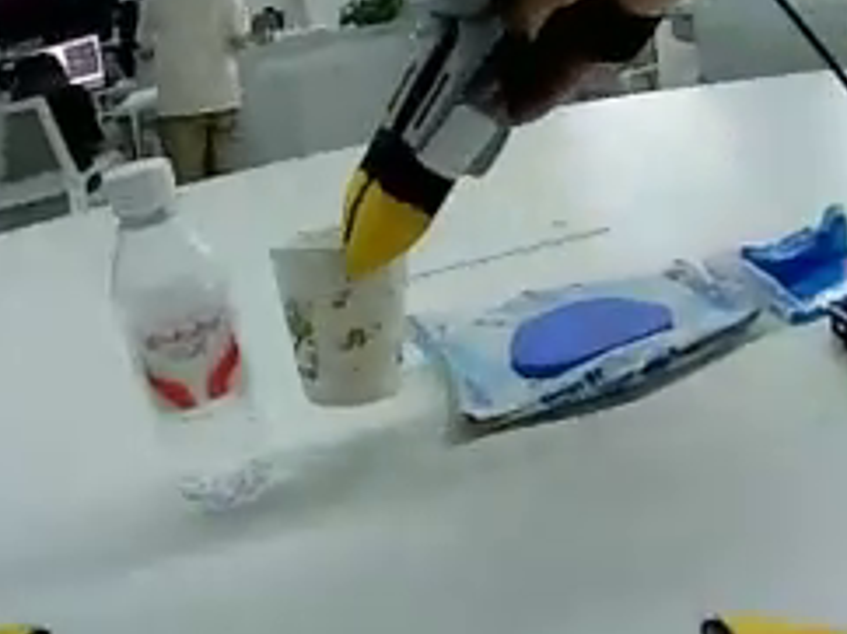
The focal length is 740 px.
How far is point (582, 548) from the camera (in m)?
0.300
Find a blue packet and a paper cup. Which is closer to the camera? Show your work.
Blue packet: pixel (617, 327), depth ≈ 44.1 cm
Paper cup: pixel (348, 324), depth ≈ 35.1 cm
Compare the depths: 35.1 < 44.1
Closer to the camera: paper cup
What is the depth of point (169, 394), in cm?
33.6
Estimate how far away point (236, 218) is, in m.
0.893
